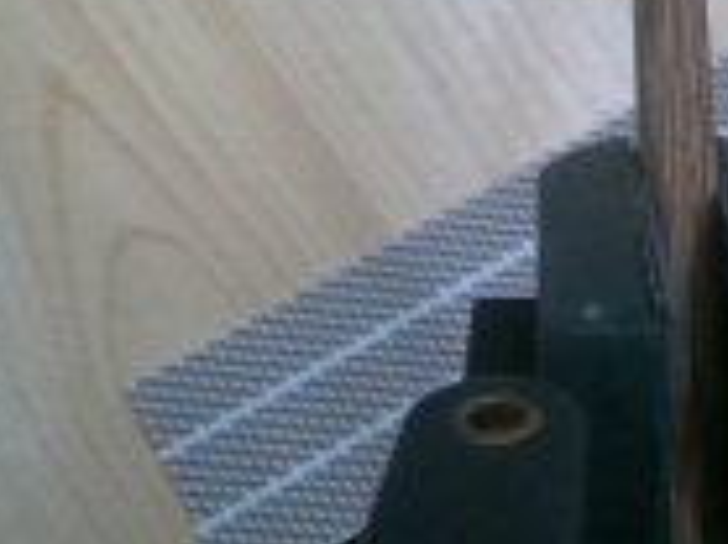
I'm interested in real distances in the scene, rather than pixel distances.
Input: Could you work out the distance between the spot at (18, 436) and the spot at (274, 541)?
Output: 43 mm.
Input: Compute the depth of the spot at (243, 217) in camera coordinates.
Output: 194 mm.
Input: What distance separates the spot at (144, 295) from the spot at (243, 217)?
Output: 20 mm.
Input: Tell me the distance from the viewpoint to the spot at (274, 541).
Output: 183 mm.
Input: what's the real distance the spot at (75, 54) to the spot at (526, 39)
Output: 77 mm.
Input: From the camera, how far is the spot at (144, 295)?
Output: 193 mm.
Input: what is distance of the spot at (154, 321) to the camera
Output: 192 mm.
